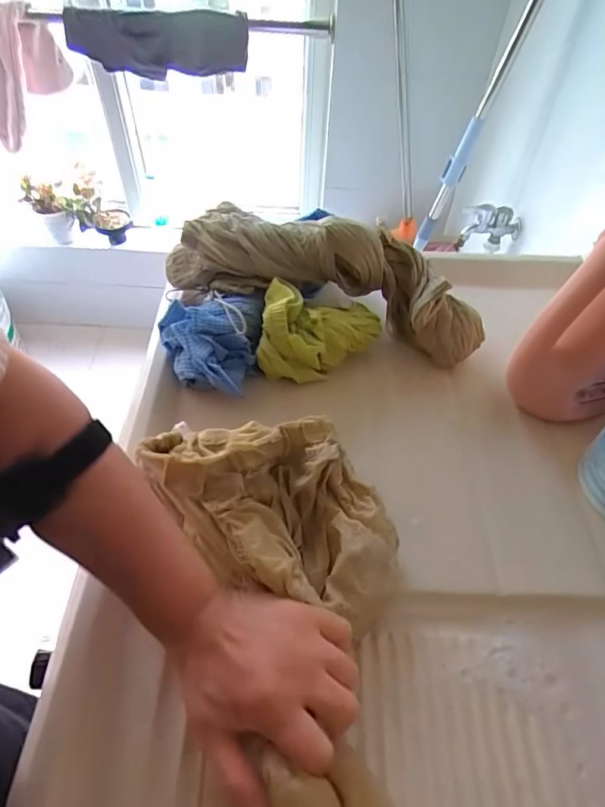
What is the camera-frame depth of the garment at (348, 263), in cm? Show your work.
Edge pixels: (181, 231), (482, 320)
Physical span parallel to the image plane ≈ 35.7 cm
Span in pixels = √((482 - 181)² + (320 - 231)²) = 314 px
Focal length ≈ 480 px
Depth = focal length × physical span / span in pixels = 480 × 35.7 / 314 = 54.6 cm
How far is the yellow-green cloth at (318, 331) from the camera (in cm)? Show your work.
Edge pixels: (261, 331), (381, 331)
Physical span parallel to the image plane ≈ 12.8 cm
Span in pixels = 381 - 261 = 120 px
Depth = focal length × physical span / span in pixels = 480 × 12.8 / 120 = 51.2 cm
